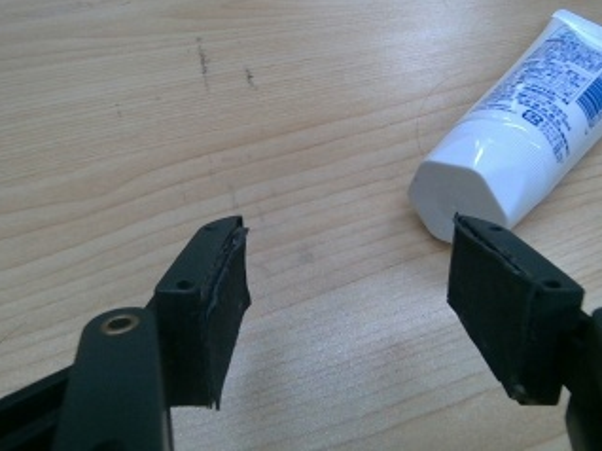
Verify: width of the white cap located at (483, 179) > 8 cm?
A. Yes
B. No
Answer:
B
